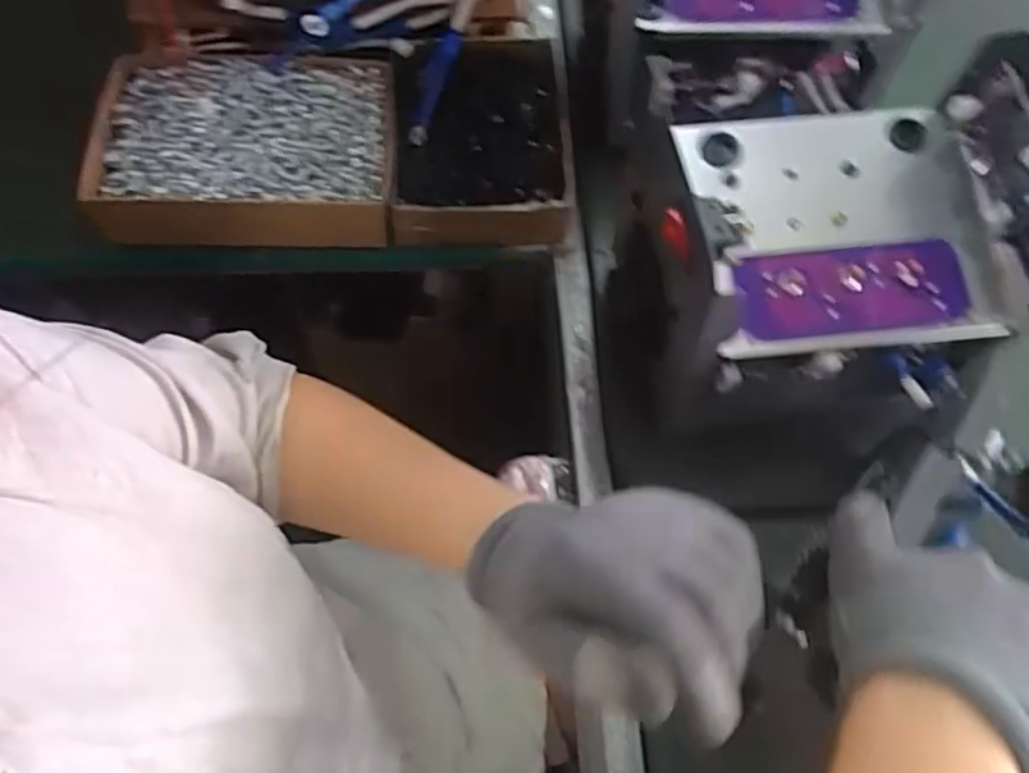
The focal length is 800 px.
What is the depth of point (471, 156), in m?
0.60
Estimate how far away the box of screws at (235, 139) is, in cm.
61.4
